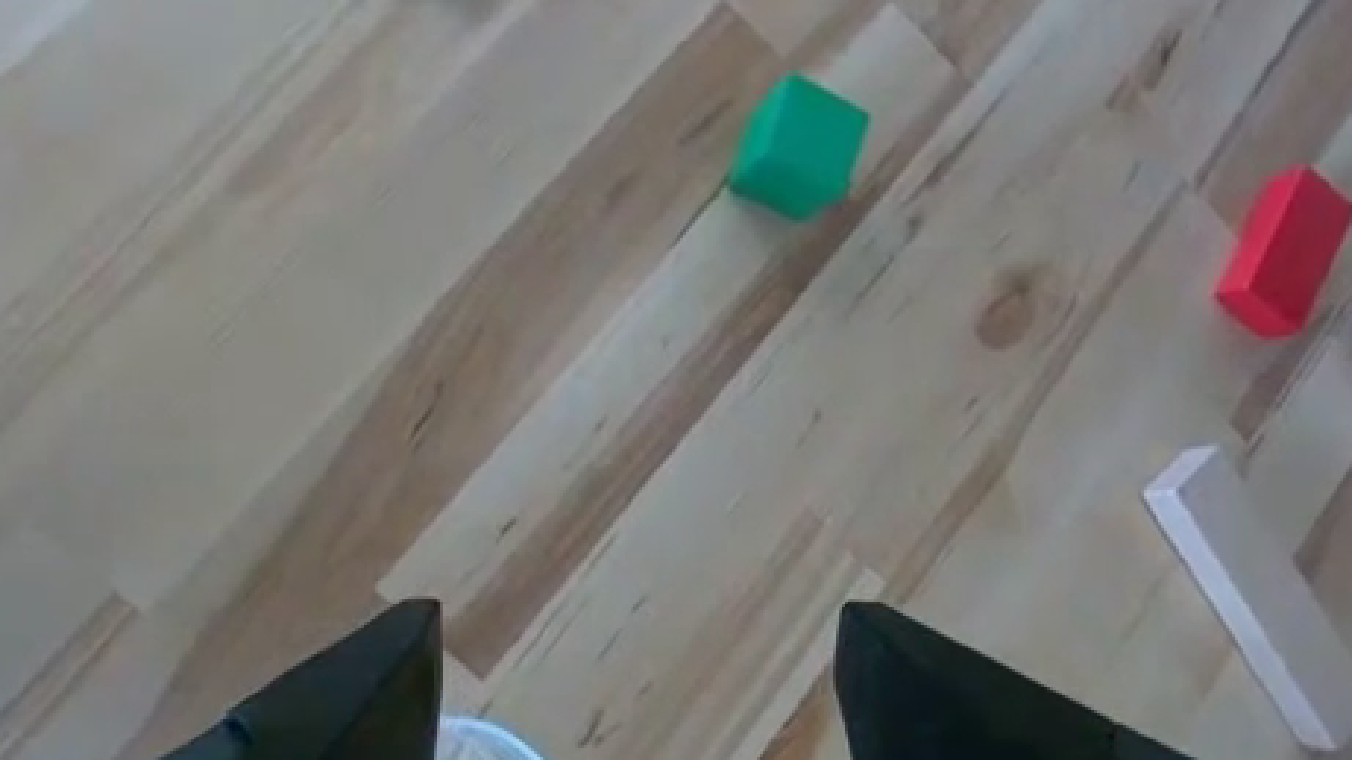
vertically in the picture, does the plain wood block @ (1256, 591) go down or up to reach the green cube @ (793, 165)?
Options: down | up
up
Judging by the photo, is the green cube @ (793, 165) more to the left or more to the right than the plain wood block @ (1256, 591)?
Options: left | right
left
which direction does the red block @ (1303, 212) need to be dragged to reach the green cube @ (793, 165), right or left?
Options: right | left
left
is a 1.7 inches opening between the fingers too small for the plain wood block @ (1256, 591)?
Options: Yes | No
No
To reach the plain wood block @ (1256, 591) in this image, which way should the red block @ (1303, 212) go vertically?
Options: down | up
down
